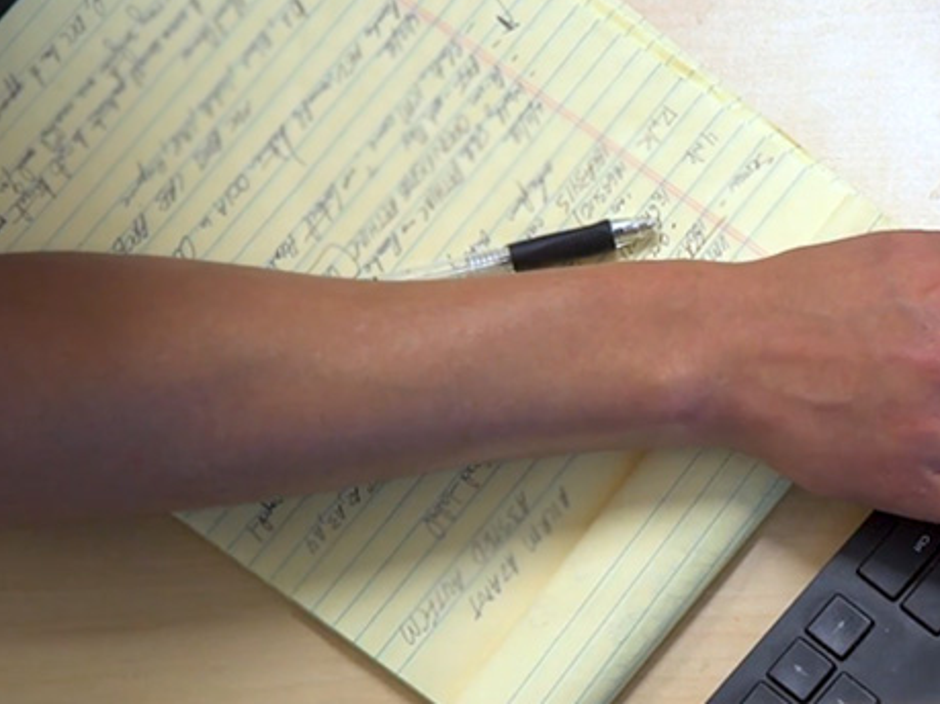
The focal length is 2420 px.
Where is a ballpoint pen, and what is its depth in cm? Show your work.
Pixel: (541, 250)
Edge pixels: (388, 279), (656, 226)
Size in pixels = √((656 − 388)² + (279 − 226)²) = 273 px
Real size ≈ 9.2 cm
Depth = focal length × real size ÷ size in pixels = 2420 × 9.2 ÷ 273 = 81.6 cm
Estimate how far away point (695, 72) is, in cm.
83.3
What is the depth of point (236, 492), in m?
0.780
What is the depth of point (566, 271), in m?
0.802
